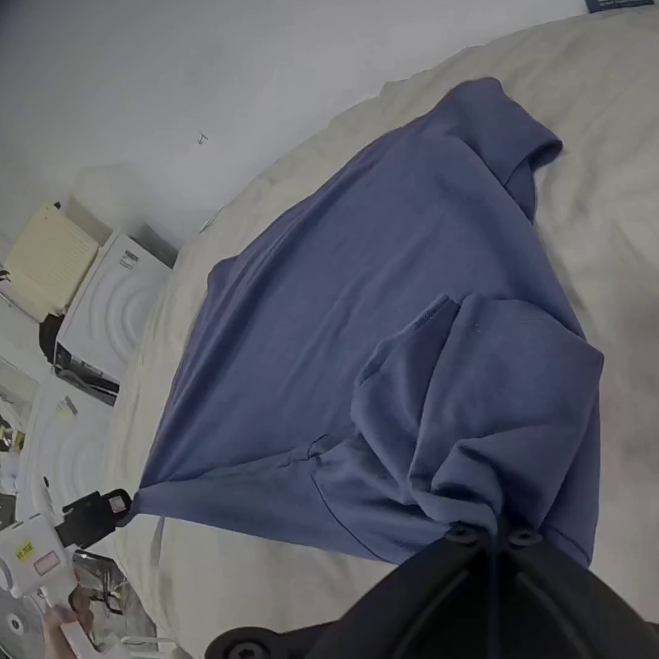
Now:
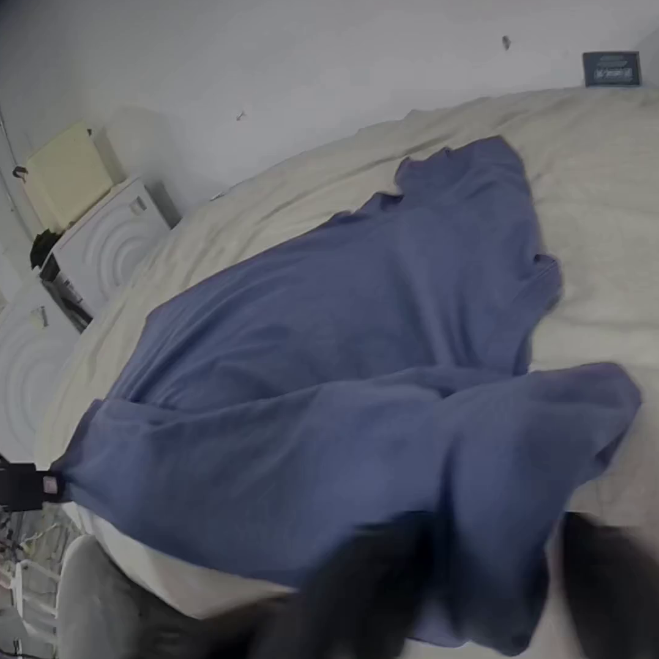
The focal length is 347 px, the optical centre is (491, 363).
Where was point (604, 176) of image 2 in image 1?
out of view
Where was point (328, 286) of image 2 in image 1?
[325, 491]
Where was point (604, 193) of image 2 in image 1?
out of view
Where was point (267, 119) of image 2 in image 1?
[232, 134]
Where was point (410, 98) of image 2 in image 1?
[383, 68]
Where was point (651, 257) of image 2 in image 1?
out of view
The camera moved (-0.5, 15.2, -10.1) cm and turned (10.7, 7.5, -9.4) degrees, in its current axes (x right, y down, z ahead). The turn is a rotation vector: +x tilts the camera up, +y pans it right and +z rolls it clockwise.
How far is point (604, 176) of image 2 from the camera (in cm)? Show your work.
In image 1: out of view, so can't triangulate
Depth ≈ 32.1 cm
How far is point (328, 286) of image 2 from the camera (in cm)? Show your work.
In image 1: (325, 491)
Lens distortion: too large to triangulate
Depth ≈ 25.7 cm
